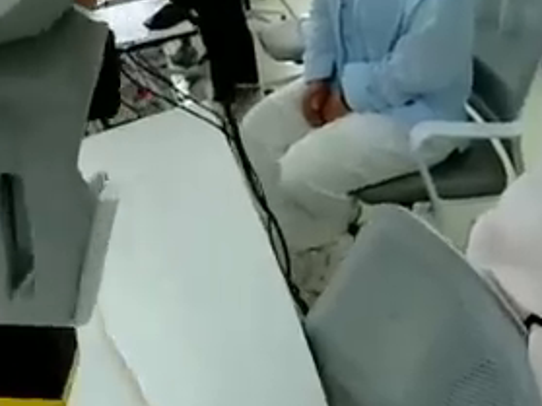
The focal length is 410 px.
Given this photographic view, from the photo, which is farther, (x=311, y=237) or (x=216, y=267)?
(x=311, y=237)

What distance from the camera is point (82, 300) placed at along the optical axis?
7.6cm

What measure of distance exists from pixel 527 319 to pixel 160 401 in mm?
334

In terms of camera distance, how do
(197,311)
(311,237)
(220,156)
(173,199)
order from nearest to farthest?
1. (197,311)
2. (173,199)
3. (220,156)
4. (311,237)

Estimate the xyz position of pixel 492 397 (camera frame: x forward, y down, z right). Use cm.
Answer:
(23.6, 11.9, 16.3)

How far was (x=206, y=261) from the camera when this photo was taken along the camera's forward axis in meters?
0.48

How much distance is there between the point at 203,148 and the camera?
2.135 ft

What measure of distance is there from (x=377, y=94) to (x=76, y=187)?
90.6cm

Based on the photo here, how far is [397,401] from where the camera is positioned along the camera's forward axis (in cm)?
30.4

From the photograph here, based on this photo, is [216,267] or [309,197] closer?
[216,267]

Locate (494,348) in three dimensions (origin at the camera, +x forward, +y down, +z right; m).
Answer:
(0.245, 0.087, 0.161)

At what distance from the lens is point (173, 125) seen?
0.71 m

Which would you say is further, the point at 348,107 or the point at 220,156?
the point at 348,107

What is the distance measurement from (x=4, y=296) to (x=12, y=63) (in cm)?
4.6

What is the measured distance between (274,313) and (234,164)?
0.861ft

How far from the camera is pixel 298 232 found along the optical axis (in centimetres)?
107.0

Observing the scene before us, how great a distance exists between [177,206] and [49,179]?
499mm

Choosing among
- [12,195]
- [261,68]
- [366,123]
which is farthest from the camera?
[261,68]

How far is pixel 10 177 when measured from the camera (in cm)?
6.4

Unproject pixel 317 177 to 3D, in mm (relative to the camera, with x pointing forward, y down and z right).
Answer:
(930, -59, 106)

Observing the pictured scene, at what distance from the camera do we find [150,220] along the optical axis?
1.779 ft

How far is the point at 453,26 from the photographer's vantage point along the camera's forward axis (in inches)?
29.24

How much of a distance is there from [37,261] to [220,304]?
0.38 m
